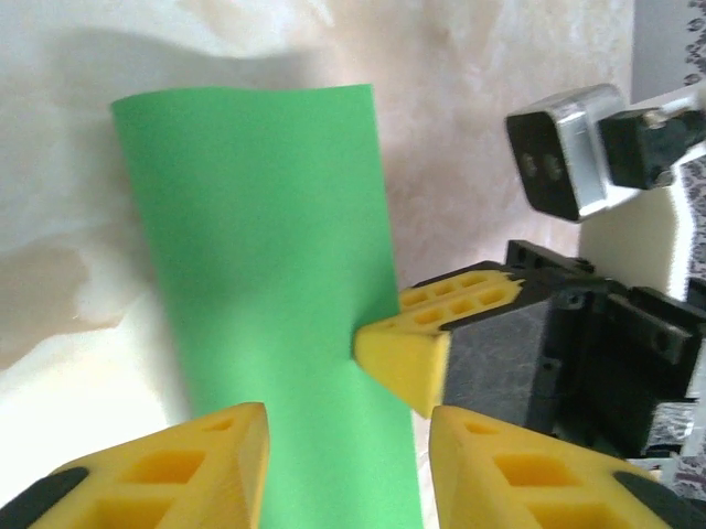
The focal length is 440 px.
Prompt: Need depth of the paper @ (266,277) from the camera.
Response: Approximately 0.131 meters

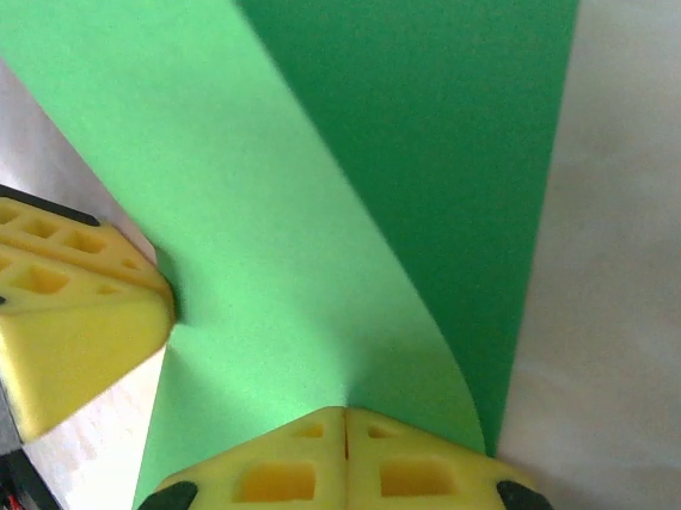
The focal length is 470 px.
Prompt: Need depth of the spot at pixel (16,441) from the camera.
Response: Approximately 0.106 meters

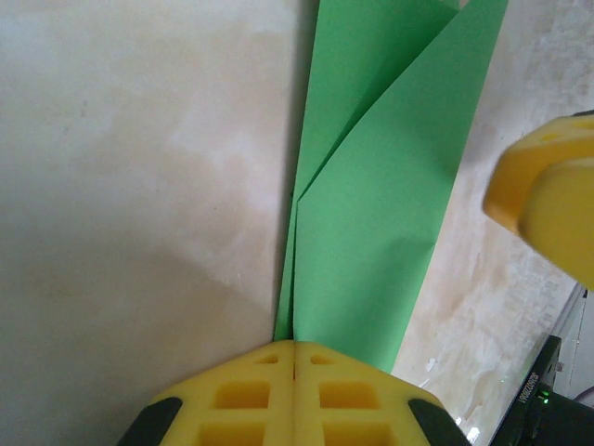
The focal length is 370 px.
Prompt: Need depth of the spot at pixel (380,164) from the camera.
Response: Approximately 0.098 meters

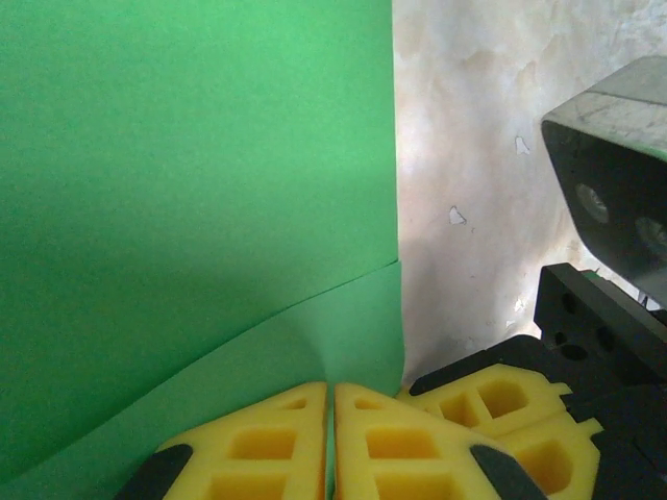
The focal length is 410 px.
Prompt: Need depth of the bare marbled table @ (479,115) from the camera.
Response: Approximately 0.129 meters

